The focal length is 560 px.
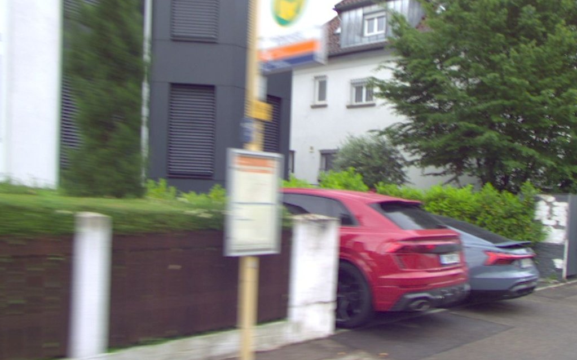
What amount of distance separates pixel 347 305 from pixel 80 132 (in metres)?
3.73

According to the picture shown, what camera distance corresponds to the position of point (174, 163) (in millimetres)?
13417

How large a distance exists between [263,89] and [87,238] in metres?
1.94

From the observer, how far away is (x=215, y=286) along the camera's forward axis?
5051 millimetres

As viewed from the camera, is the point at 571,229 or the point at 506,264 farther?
the point at 571,229

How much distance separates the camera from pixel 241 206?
4853 mm

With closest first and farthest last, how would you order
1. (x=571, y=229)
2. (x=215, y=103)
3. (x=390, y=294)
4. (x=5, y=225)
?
1. (x=5, y=225)
2. (x=390, y=294)
3. (x=571, y=229)
4. (x=215, y=103)

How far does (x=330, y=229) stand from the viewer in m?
6.18

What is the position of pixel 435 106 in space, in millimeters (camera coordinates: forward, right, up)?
(17503, 4492, 2150)

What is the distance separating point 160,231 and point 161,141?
9.02m

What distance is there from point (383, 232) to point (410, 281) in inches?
24.4

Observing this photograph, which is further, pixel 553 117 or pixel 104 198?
pixel 553 117

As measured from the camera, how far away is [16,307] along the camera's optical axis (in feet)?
12.7

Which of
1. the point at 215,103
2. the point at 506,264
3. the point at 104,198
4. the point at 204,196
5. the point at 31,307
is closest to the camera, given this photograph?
the point at 31,307

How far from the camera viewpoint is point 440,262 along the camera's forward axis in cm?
653

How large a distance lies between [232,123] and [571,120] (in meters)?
8.71

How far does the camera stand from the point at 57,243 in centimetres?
399

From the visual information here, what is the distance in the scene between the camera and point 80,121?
582 centimetres

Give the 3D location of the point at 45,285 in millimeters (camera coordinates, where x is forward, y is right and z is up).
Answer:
(3915, -1739, -726)

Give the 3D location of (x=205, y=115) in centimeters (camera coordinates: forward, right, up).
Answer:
(1353, -200, 148)

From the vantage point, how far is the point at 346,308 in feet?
22.7

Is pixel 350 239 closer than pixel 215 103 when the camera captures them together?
Yes

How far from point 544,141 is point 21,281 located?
1388 cm
